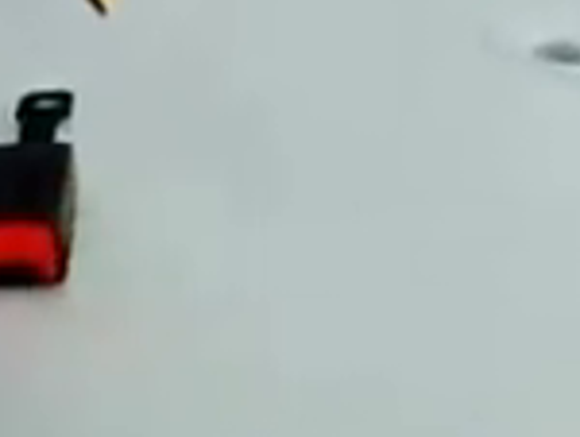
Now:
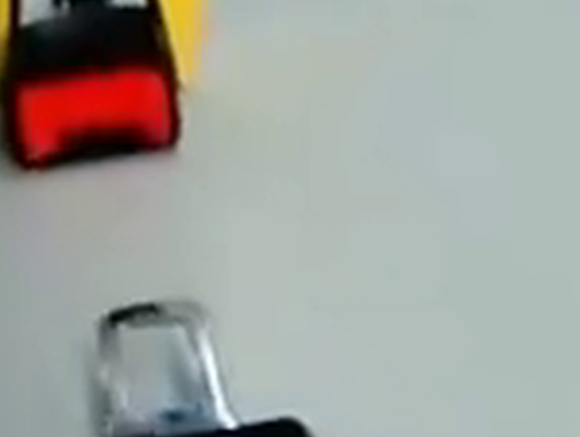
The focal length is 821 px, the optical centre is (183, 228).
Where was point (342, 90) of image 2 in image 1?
[233, 192]
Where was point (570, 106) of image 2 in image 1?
[414, 182]
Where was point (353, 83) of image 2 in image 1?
[240, 184]
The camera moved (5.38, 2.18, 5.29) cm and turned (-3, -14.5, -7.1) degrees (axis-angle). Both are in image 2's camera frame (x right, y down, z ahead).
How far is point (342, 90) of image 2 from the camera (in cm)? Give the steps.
In image 1: (233, 192)
Lens distortion: small
With the camera's turn undone = (233, 192) rotated by (3, 14.5, 7.1) degrees = (457, 166)
Shift in x = 457 - 342 = 115 px
Pixels from centre = 457 - 183 = 274 px
Depth = (focal length * move right - pixels from centre * move ahead) / shift = (821 * 5.38 - 274 * 5.29) / 115 = (4416.98 - 1449.46) / 115 = 2967.52 / 115 = 25.8 cm
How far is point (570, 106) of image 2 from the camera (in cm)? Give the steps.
In image 1: (414, 182)
Lens distortion: too large to triangulate
Depth ~ 24.9 cm
